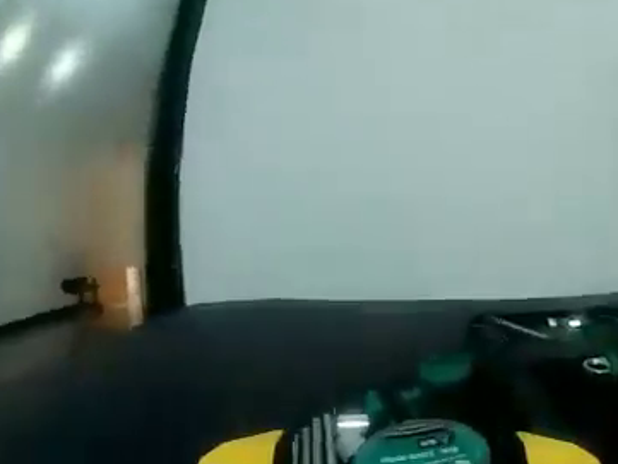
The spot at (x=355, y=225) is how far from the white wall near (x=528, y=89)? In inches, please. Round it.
16

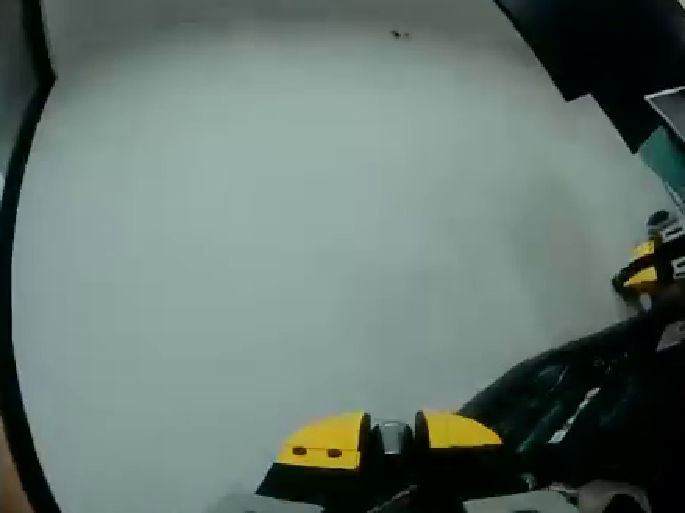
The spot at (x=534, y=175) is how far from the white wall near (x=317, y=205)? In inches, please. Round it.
40

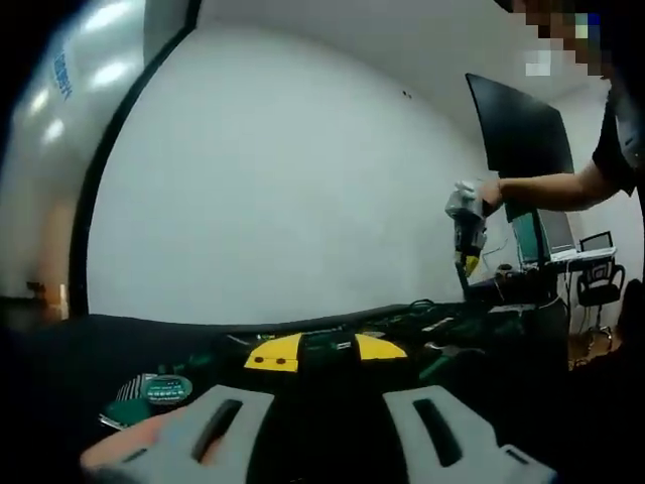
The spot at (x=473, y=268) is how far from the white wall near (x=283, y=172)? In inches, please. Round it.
26

